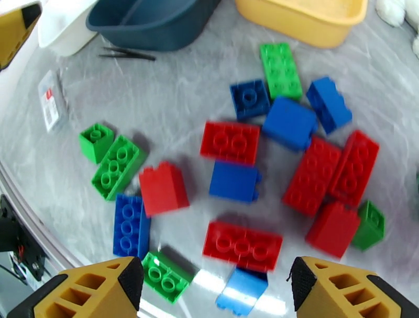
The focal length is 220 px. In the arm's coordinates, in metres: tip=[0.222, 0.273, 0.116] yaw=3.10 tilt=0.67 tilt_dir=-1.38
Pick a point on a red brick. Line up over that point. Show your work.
Red brick: pixel (230, 142)
Going straight down, the gripper lands at: (237, 236)
Error right in the image ~ -0.004 m
Error up in the image ~ 0.081 m
Image right, in the arm's axes = (cos(yaw), sin(yaw)) = (cos(3.10), sin(3.10)) = (-0.999, 0.042)
Image up, in the arm's axes = (-sin(yaw), cos(yaw)) = (-0.042, -0.999)
Move = error right * image right + error up * image up = -0.004 * (-0.999, 0.042) + 0.081 * (-0.042, -0.999) = (0.001, -0.081) m
Target = tip + move = (0.222, 0.273) + (0.001, -0.081) = (0.223, 0.192) m
Distance to move = sqrt(0.001**2 + (-0.081)**2) = 0.081 m
Already lined up (within 0.02 m)? 0.081 >= 0.02, so no
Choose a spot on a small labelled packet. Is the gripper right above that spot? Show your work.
Small labelled packet: pixel (50, 100)
Going straight down, the gripper lands at: (237, 236)
Error right in the image ~ -0.267 m
Error up in the image ~ 0.167 m
Image right, in the arm's axes = (cos(yaw), sin(yaw)) = (cos(3.10), sin(3.10)) = (-0.999, 0.042)
Image up, in the arm's axes = (-sin(yaw), cos(yaw)) = (-0.042, -0.999)
Move = error right * image right + error up * image up = -0.267 * (-0.999, 0.042) + 0.167 * (-0.042, -0.999) = (0.260, -0.178) m
Target = tip + move = (0.222, 0.273) + (0.260, -0.178) = (0.482, 0.095) m
Distance to move = sqrt(0.260**2 + (-0.178)**2) = 0.315 m
Lined up (within 0.02 m)? 0.315 >= 0.02, so no
